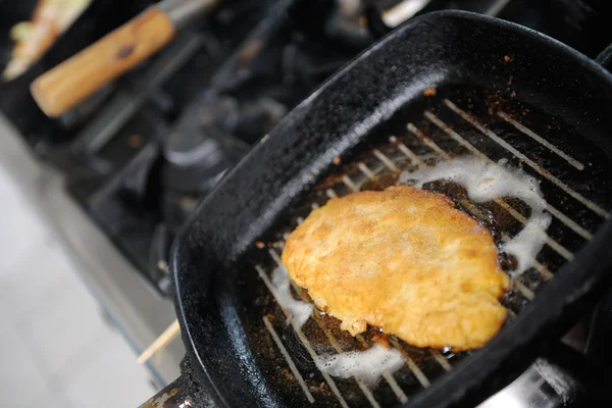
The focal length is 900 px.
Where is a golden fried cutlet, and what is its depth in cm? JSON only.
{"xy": [401, 267], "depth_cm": 54.0}
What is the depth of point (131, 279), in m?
0.77
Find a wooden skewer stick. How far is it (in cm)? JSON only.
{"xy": [160, 342], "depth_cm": 60.9}
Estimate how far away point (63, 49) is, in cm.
89.6
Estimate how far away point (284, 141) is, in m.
0.63
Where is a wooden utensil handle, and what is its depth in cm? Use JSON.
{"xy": [102, 61], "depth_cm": 69.2}
